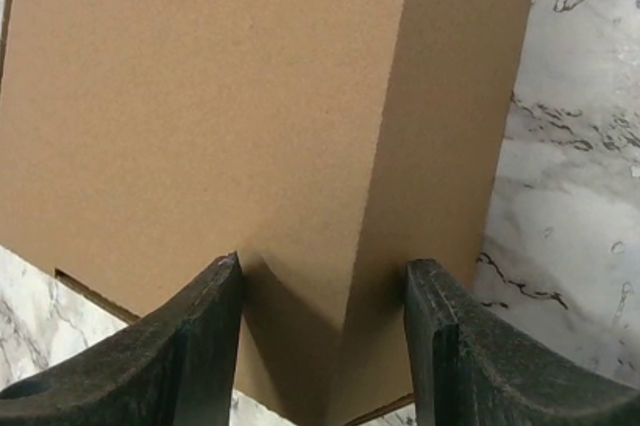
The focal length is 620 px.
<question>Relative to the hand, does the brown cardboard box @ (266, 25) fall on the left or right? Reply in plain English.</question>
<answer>In this image, the brown cardboard box @ (266, 25) sits on the gripper's left.</answer>
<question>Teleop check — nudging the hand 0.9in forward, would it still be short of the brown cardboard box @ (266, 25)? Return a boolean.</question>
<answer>true</answer>
